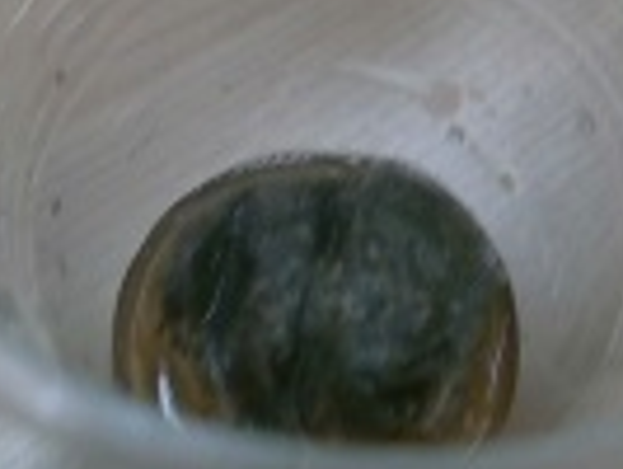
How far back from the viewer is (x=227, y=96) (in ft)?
0.475

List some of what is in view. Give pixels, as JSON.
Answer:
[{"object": "wet brown tea bag", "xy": [316, 293]}]

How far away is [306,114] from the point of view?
145 millimetres

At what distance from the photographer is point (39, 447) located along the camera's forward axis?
13.8 cm

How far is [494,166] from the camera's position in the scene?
140 mm

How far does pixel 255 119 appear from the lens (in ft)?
0.473

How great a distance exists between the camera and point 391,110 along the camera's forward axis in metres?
0.145
